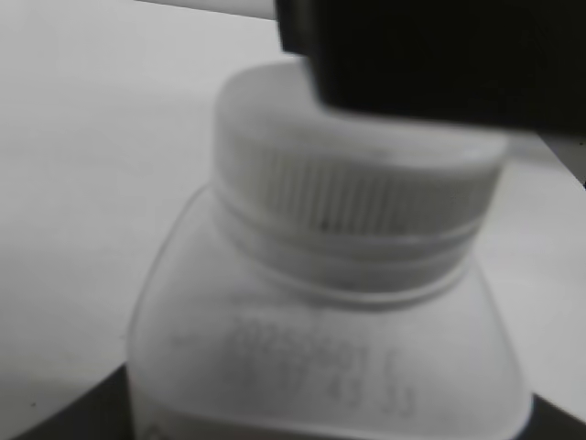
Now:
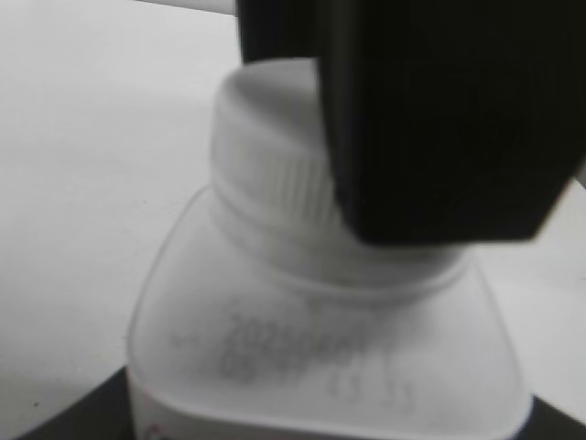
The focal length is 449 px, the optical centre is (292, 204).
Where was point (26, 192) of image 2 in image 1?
[24, 191]
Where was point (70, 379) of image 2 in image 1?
[69, 379]
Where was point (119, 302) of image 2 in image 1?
[118, 300]
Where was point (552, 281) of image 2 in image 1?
[553, 279]
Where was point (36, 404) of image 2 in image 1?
[34, 404]
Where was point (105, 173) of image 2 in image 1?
[104, 171]
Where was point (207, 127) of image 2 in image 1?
[206, 125]
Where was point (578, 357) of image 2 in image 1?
[579, 354]
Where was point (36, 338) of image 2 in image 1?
[34, 337]
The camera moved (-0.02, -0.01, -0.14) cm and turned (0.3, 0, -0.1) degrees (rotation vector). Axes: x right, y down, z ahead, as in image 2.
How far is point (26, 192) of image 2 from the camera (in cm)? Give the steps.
Same point in image 1: (24, 191)
Lens distortion: small
Corrected for the turn = (24, 191) rotated by (-0.3, 0, 0.1) degrees = (24, 193)
Shift in x = 24 - 26 = -2 px, too small to triangulate
Depth by eye ≈ 24.4 cm
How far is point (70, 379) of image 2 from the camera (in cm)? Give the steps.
Same point in image 1: (69, 379)
Lens distortion: small
Corrected for the turn = (69, 379) rotated by (-0.3, 0, 0.1) degrees = (68, 381)
Shift in x = 68 - 70 = -2 px, too small to triangulate
Depth by eye ≈ 16.2 cm
